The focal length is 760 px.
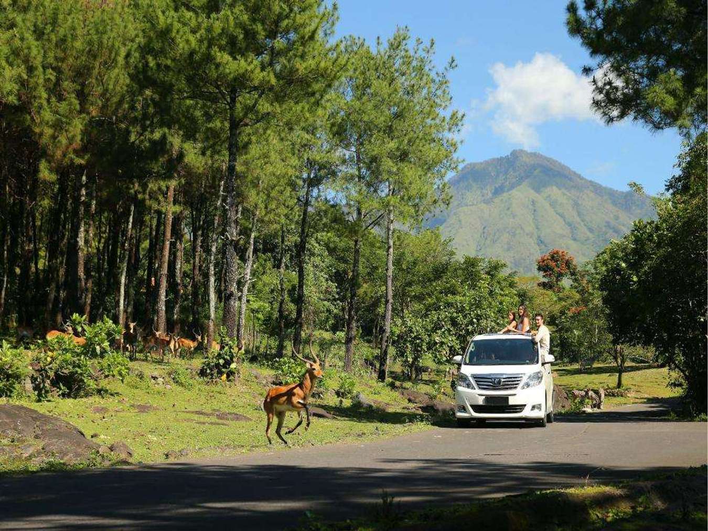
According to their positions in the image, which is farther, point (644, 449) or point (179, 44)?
point (179, 44)

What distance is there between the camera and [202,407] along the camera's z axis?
19.6 m

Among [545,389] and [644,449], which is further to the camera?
[545,389]

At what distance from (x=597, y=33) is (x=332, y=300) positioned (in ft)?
178

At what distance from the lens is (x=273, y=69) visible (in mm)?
24391

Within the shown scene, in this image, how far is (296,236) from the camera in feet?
176

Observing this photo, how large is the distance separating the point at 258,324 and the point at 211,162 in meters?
25.6

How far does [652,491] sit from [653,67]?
12.5 m

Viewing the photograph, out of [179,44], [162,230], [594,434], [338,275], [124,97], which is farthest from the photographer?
[338,275]

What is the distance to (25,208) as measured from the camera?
119ft

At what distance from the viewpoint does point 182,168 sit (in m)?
33.9

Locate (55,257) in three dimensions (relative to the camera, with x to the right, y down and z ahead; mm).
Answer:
(-12705, -358, 32312)

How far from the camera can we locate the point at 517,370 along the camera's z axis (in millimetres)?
15883

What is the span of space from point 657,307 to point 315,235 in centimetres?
3853

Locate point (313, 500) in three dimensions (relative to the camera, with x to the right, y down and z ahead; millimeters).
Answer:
(-390, 2254, 7273)

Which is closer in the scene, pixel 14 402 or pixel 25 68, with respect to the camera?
pixel 14 402

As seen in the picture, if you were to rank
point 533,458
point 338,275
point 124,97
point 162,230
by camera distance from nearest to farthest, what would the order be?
point 533,458, point 124,97, point 162,230, point 338,275

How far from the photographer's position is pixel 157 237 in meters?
39.6

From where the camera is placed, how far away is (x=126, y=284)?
42.8 metres

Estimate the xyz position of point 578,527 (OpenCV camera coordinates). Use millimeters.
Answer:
(1815, 2114, 6125)

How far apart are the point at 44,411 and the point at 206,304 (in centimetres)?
3105

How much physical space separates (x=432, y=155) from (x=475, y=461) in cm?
2813

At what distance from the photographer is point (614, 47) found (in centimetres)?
1727
